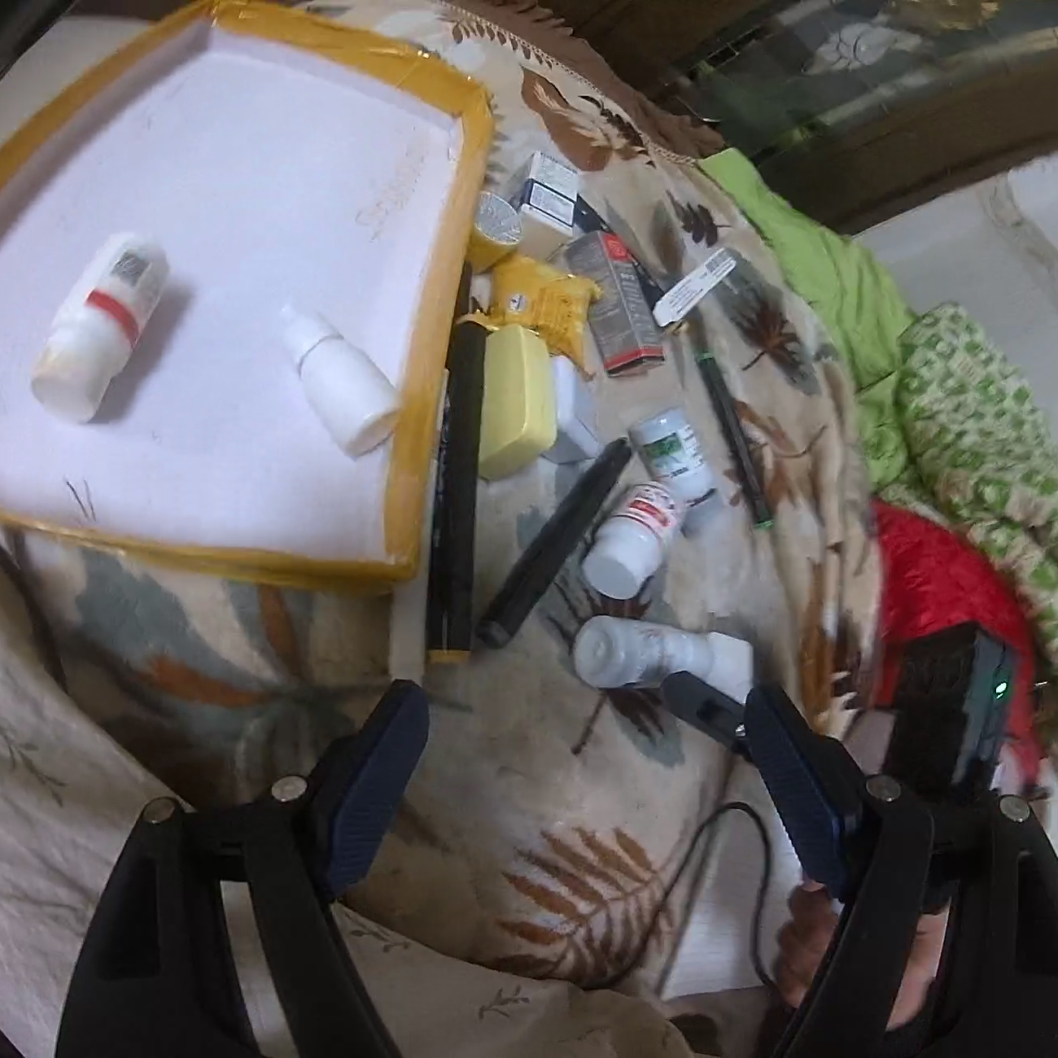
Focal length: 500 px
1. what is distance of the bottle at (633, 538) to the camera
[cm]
about 24.0 cm
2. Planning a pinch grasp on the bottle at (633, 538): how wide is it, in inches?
about 1.3 in
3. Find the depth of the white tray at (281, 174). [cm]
about 15.5 cm
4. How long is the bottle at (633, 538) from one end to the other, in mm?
about 64 mm
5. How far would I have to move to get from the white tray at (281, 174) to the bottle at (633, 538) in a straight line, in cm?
about 25.8 cm
